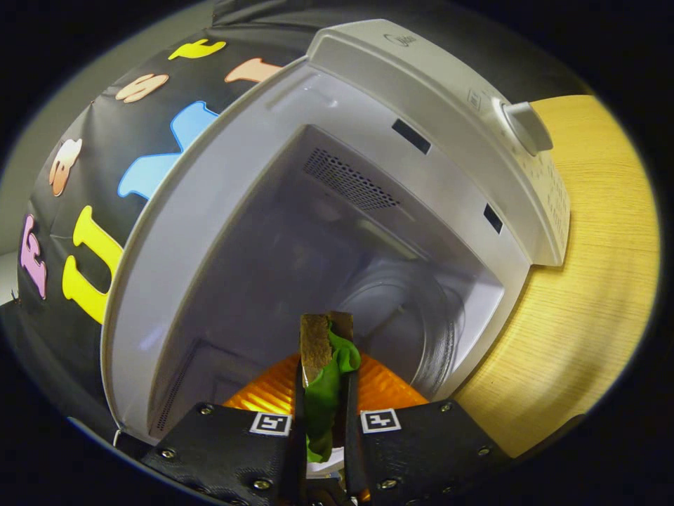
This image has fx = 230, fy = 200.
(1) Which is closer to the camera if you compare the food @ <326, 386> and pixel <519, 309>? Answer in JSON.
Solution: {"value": "food @ <326, 386>"}
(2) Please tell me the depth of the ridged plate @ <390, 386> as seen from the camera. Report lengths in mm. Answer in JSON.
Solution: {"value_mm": 87}
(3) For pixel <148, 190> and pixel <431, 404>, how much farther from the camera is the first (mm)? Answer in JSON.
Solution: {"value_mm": 335}
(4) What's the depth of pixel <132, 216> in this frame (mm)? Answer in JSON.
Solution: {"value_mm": 391}
